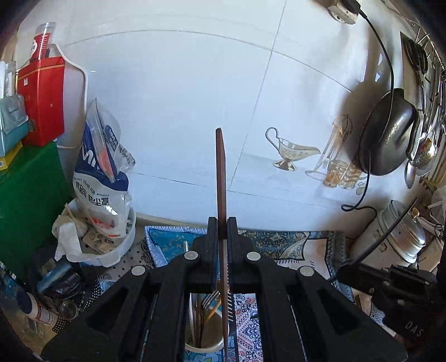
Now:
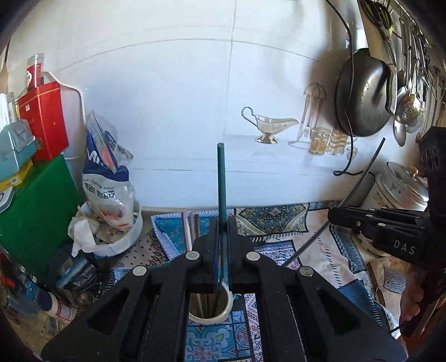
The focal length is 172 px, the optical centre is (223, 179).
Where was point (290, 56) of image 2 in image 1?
[327, 81]
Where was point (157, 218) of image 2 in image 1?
[151, 229]
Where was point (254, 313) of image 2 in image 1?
[244, 339]
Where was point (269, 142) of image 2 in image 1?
[287, 168]
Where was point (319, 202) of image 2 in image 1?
[320, 232]
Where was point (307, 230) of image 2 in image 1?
[303, 258]
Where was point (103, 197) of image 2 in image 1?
[95, 203]
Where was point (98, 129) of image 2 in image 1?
[99, 122]
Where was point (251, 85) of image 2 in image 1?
[282, 105]
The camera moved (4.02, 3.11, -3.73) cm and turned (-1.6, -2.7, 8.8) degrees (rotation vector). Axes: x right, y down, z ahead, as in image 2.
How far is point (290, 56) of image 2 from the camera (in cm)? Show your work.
In image 1: (327, 81)
Lens distortion: too large to triangulate
Estimated depth ≈ 26.2 cm
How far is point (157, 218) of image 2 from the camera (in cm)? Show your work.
In image 1: (151, 229)
Lens distortion: too large to triangulate
Estimated depth ≈ 44.3 cm
